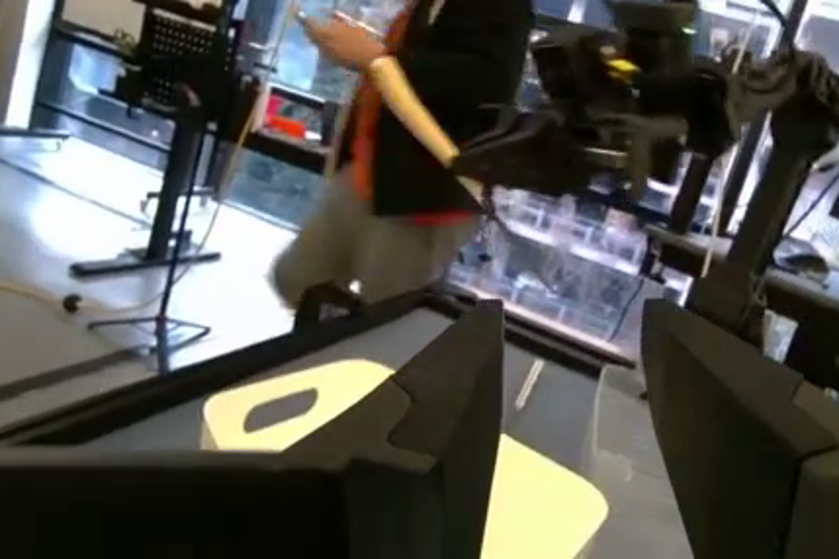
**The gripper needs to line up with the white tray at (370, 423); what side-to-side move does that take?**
24 mm left

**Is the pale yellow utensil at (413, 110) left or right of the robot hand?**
Left

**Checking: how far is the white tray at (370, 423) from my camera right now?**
About 63 mm

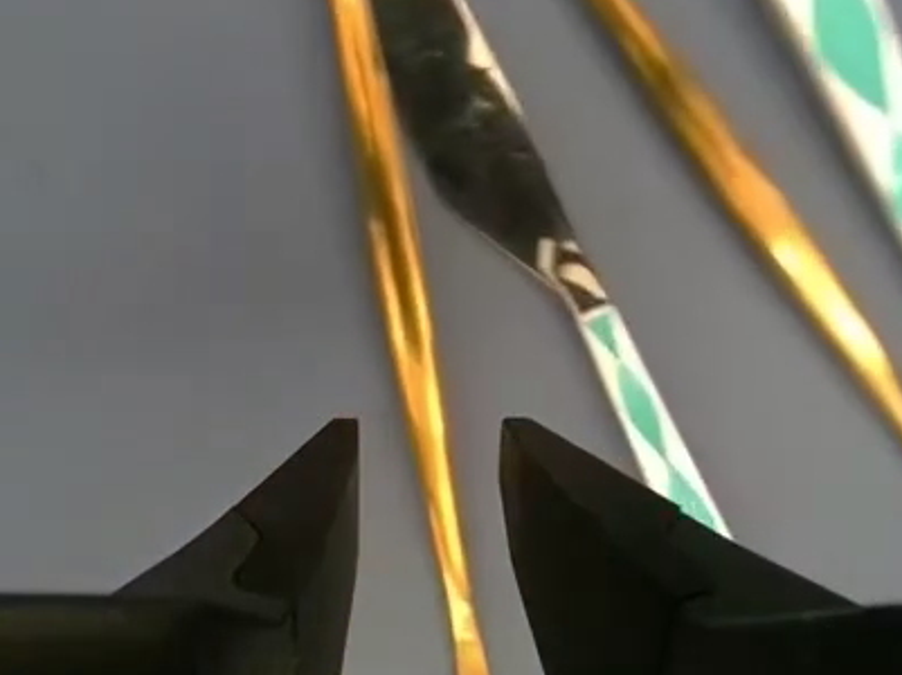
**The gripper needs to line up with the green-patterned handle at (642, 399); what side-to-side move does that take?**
48 mm right

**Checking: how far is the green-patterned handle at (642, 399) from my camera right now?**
About 151 mm

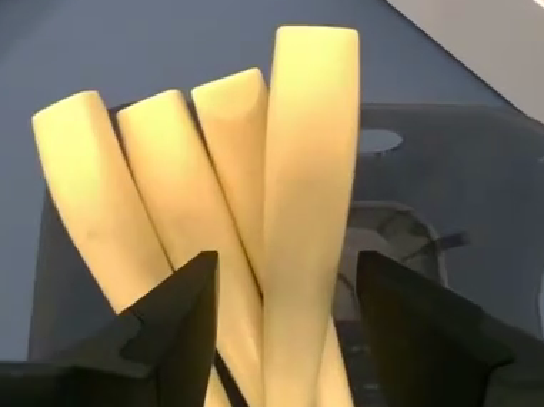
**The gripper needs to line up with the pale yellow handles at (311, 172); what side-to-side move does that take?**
5 mm right

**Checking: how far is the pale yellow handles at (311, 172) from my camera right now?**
About 102 mm

